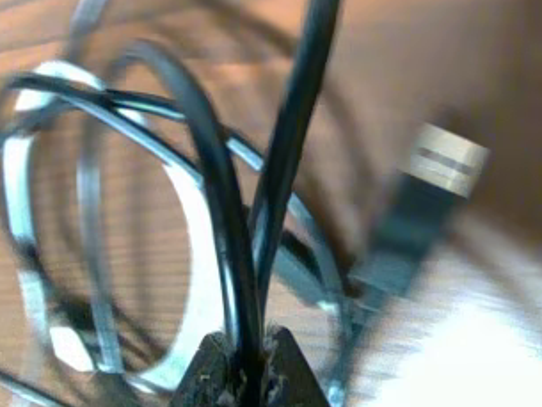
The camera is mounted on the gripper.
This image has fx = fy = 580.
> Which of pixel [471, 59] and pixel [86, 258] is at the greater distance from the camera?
pixel [86, 258]
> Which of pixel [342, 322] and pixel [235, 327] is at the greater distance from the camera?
pixel [342, 322]
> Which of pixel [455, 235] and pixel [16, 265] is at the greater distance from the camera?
pixel [16, 265]
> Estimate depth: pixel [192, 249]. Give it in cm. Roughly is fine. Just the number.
18
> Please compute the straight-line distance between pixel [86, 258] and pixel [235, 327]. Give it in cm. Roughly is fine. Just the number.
14
